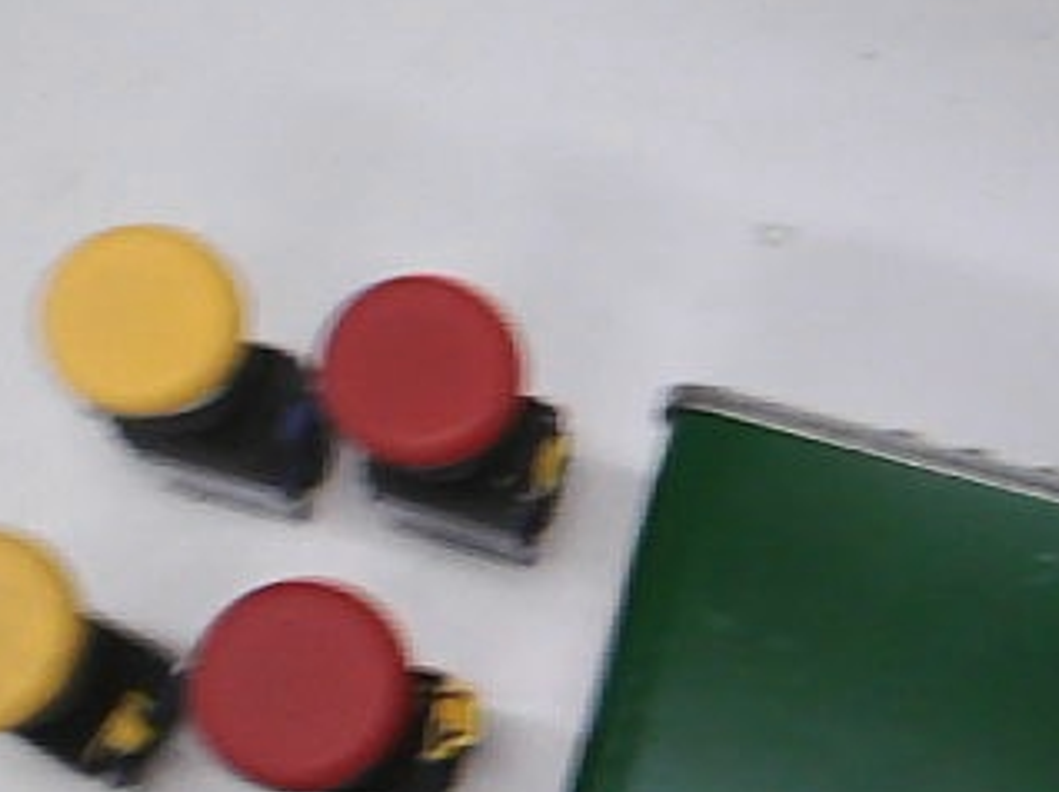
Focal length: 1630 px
Tap the yellow button @ x=141, y=307 on its side farthest from the red button @ x=304, y=667. Does it scoot left or right as the camera sees it?
(A) left (B) right
(B) right
To stop the red button @ x=304, y=667 from being pushed sideways into the yellow button @ x=141, y=307, which side of the red button @ x=304, y=667 should a stopper go on, right or left, as the camera sees it?
(A) left (B) right
(A) left
Reading the photo row by row from the top, which of the yellow button @ x=141, y=307 or the red button @ x=304, y=667 would you reach first?
(A) the yellow button (B) the red button
(A) the yellow button
With a dark bar growing down from the image's top, would the yellow button @ x=141, y=307 stay uncovered longer than the red button @ x=304, y=667?
(A) no (B) yes
(A) no
